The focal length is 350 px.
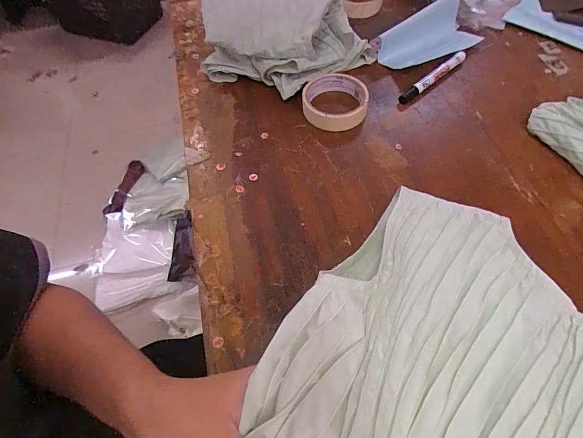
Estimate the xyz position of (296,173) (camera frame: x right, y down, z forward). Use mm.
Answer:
(7, -56, 437)

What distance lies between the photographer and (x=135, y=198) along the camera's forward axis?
49.20 inches

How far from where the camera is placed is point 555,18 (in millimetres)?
545

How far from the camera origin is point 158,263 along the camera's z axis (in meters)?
1.16

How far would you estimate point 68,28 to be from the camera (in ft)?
6.25

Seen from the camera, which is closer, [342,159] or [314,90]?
[342,159]

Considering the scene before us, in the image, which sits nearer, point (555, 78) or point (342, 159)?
point (342, 159)

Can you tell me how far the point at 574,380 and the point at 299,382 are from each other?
0.25 m

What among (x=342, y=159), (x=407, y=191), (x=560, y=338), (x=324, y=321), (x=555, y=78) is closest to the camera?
(x=324, y=321)

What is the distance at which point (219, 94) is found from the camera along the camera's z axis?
521 mm

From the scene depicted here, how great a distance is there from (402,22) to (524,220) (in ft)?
1.10

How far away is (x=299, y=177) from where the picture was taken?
43.3 cm

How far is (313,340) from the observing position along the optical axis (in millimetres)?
213

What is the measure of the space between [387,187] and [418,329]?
171 mm

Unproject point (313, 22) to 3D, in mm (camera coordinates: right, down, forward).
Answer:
(30, -252, 448)

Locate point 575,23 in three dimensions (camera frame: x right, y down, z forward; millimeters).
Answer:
(459, -314, 535)

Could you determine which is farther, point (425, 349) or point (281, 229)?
point (281, 229)

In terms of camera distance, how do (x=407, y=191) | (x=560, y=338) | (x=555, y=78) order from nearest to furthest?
1. (x=560, y=338)
2. (x=407, y=191)
3. (x=555, y=78)

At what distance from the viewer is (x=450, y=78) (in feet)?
1.66

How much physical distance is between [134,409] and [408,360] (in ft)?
0.69

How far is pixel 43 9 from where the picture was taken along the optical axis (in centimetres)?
188.6

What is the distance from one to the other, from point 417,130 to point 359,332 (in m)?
0.32

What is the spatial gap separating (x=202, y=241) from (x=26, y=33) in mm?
2053
